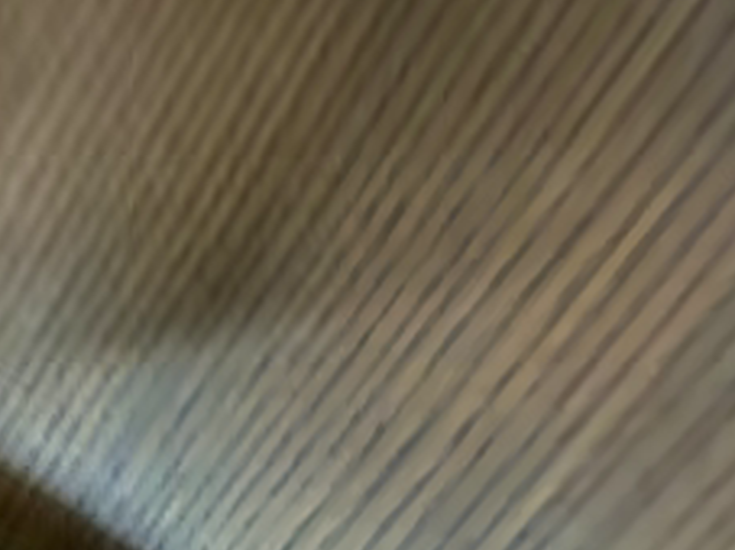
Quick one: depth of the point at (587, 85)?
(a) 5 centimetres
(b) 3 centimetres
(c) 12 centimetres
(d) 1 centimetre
(c) 12 centimetres
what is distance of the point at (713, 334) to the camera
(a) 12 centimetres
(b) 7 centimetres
(a) 12 centimetres
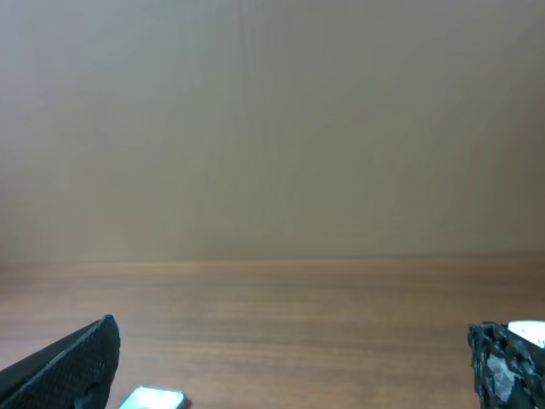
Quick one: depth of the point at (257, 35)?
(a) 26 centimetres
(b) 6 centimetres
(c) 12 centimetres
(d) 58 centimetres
(d) 58 centimetres
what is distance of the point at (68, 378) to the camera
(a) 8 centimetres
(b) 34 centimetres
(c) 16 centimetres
(a) 8 centimetres
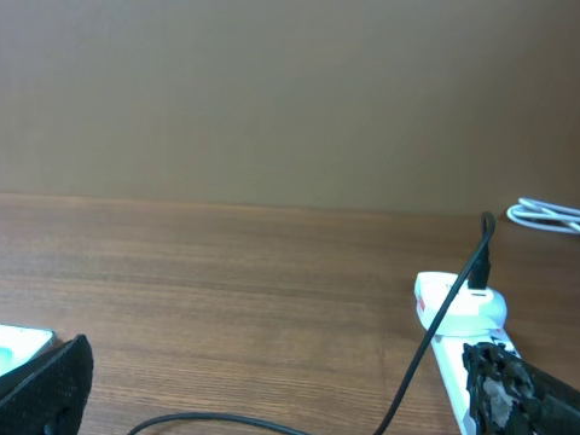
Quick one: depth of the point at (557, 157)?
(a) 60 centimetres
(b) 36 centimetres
(a) 60 centimetres
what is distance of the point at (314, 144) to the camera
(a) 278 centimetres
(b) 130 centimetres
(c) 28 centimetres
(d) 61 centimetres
(d) 61 centimetres
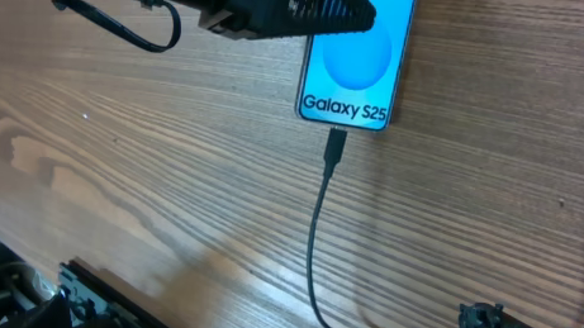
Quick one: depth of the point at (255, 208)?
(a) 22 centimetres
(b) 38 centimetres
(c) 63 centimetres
(b) 38 centimetres
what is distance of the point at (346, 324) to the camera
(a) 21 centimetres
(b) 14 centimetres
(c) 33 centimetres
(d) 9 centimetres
(c) 33 centimetres
